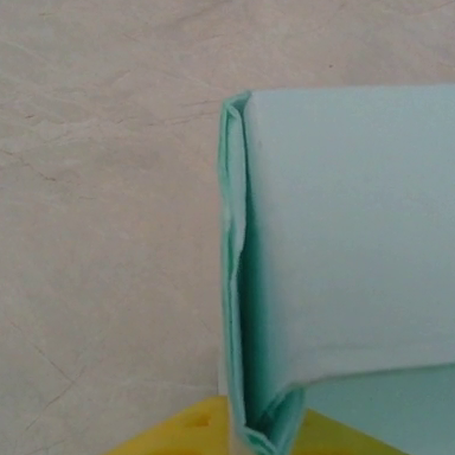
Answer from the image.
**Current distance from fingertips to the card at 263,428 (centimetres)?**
3 centimetres

